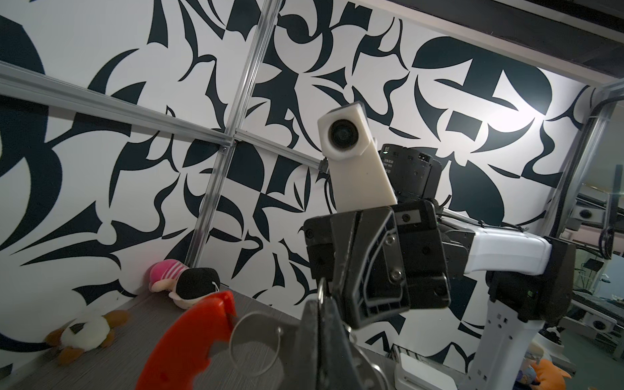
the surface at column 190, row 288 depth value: 57 centimeters
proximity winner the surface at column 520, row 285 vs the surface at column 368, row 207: the surface at column 368, row 207
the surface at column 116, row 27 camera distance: 34 centimeters
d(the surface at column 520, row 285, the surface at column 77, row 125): 73 centimeters
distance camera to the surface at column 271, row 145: 73 centimeters
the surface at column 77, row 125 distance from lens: 35 centimeters
